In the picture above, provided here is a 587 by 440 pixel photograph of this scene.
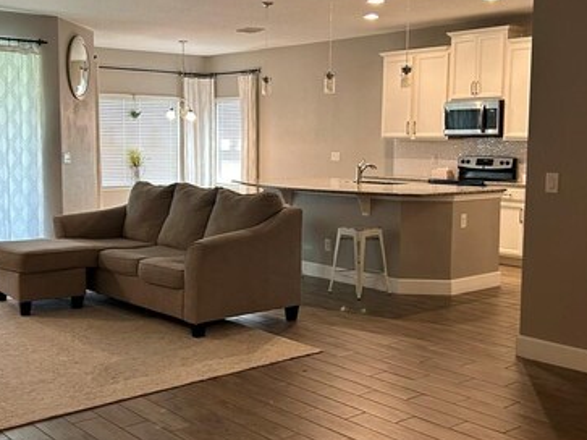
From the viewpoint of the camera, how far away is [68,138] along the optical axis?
8.49m

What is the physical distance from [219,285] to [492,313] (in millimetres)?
2229

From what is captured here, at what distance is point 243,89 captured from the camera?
11261 millimetres

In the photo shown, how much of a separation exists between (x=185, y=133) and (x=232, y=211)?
658cm

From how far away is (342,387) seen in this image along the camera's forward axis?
4.02 m

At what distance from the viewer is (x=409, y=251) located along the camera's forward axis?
6.47 metres

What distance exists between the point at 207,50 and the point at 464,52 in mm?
4568

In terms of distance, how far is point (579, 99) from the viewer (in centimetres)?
432

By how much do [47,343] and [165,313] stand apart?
0.80 meters

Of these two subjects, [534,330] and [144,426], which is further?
[534,330]

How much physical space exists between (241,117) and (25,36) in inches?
160

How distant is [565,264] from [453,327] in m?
1.16

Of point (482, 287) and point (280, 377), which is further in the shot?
point (482, 287)

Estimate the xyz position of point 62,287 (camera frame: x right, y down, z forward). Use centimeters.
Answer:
(-175, 51, 559)

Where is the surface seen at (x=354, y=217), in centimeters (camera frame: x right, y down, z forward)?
(56, -2, 682)

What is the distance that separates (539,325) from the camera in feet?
15.0

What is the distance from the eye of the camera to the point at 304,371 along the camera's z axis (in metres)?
4.30

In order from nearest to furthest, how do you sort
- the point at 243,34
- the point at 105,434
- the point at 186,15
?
the point at 105,434
the point at 186,15
the point at 243,34

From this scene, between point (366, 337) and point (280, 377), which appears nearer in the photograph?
point (280, 377)

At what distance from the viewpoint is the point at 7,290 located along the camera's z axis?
565 cm

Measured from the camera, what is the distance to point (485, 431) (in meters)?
3.44

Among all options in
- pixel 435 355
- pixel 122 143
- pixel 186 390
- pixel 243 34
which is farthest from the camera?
pixel 122 143

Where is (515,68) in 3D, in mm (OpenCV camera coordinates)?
(2238, -1530, 7588)
